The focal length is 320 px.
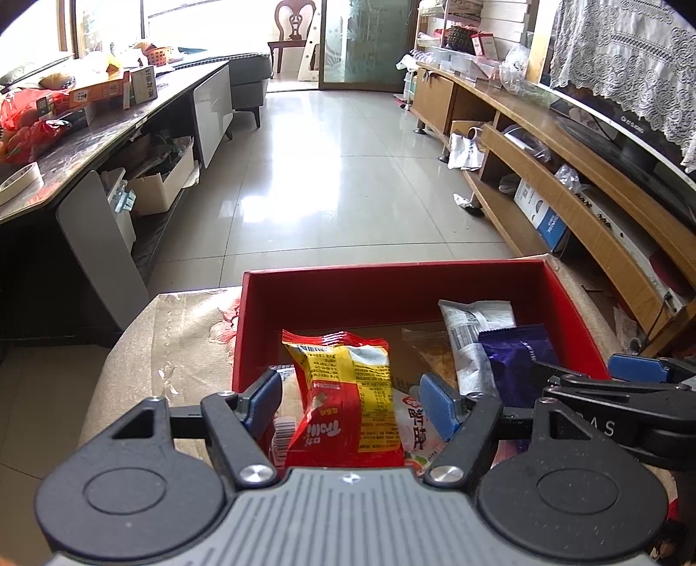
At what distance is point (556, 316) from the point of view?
0.258m

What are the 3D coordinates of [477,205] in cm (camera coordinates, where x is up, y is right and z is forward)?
(30.0, 39.2, 91.9)

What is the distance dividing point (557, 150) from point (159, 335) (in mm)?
687

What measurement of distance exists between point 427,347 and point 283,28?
3.586m

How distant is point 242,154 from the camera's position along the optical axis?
117.6cm

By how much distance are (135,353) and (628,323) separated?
0.856 meters

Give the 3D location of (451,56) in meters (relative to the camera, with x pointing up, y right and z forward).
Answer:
(0.928, 0.380, 0.922)

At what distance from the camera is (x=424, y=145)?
53.38 inches

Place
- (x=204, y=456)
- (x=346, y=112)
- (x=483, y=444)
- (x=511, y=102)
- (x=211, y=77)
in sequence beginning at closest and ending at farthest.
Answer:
(x=483, y=444) < (x=204, y=456) < (x=511, y=102) < (x=211, y=77) < (x=346, y=112)

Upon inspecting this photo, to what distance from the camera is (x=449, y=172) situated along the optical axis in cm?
116.1

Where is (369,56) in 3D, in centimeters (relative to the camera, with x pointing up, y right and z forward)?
(196.5, 14.6, 204.2)

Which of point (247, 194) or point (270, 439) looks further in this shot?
point (247, 194)

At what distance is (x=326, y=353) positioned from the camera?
195 mm

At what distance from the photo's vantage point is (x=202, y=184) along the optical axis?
1002 mm

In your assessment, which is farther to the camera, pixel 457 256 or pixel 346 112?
pixel 346 112

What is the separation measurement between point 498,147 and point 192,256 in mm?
830

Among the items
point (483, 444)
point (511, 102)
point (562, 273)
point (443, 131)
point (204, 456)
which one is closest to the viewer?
point (483, 444)

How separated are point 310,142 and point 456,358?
131.1 cm

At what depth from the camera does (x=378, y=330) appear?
11.49 inches

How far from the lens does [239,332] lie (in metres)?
0.206

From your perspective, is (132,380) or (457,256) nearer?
(132,380)

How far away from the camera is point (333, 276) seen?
255mm

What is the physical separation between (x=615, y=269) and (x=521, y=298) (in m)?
0.282
